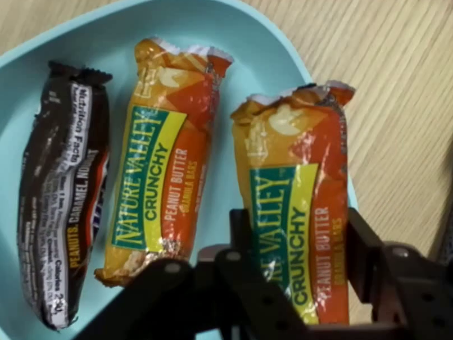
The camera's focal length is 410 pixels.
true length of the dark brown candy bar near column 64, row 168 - 11 cm
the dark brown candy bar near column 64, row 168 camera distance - 17 cm
